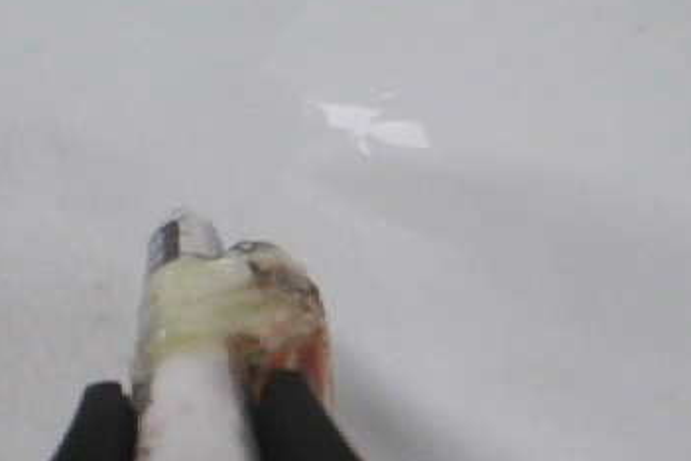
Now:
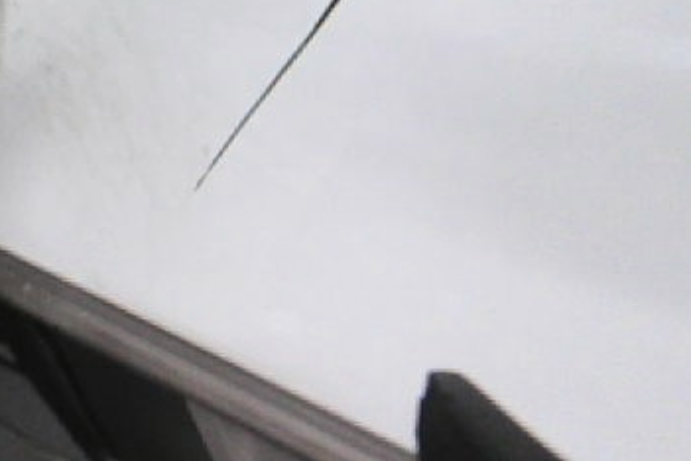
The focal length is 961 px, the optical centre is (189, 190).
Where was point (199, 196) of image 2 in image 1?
out of view
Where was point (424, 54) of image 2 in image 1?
[616, 425]
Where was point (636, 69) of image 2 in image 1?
out of view
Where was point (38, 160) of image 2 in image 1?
out of view
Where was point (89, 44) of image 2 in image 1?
hidden
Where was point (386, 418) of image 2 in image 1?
out of view
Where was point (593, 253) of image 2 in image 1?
out of view
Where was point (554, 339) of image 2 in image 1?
out of view
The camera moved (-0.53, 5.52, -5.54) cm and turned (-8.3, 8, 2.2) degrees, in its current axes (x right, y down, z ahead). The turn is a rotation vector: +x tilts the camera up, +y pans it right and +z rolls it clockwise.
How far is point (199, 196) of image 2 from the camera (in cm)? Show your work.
Match in image 1: out of view, so can't triangulate
Depth ≈ 33.6 cm
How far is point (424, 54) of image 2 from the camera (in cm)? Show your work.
Match in image 1: (616, 425)
Lens distortion: small
Without the rotation = (616, 425) rotated by (8.3, -8, -2.2) degrees = (462, 261)
Shift in y = 261 - 54 = 207 px
Pixels from centre = 261 - 190 = 71 px
Depth = (focal length × move down - pixels from centre × move ahead) / shift = (961 × 5.52 - 71 × (-5.54)) / 207 = (5304.72 - (-393.34)) / 207 = 5698.06 / 207 = 27.5 cm
